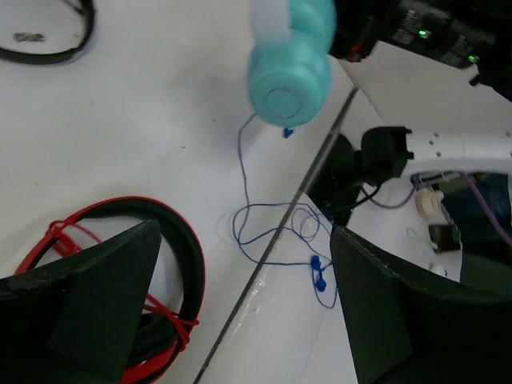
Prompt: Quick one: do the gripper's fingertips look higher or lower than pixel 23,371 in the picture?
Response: Higher.

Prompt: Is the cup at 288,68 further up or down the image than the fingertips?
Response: Up.

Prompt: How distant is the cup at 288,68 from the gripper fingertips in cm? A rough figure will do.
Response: 15 centimetres.

